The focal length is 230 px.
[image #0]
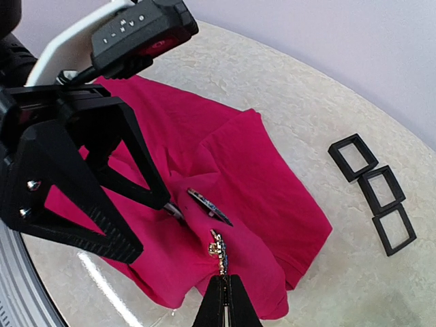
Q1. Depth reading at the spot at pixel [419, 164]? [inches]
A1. approximately 13.9 inches

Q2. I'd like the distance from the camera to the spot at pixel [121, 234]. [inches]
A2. approximately 4.0 inches

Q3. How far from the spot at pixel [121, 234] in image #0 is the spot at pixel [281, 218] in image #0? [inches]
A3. approximately 10.0 inches

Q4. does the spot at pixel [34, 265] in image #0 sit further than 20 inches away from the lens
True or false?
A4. false

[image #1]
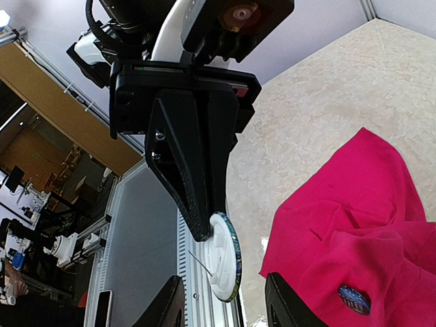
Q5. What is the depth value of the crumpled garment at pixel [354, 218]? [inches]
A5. approximately 12.1 inches

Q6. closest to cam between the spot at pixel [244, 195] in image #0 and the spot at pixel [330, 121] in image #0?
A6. the spot at pixel [244, 195] in image #0

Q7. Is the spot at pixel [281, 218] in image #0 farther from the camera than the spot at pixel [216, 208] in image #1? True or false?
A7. true

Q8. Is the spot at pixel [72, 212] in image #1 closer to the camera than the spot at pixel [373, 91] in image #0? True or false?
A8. false

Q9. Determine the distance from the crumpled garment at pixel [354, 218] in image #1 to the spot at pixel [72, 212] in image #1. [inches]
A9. approximately 151.7 inches

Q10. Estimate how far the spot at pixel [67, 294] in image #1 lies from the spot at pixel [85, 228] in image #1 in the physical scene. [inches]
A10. approximately 41.0 inches

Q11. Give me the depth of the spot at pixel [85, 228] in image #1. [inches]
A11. approximately 115.8 inches

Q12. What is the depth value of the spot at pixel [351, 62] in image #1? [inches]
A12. approximately 20.7 inches

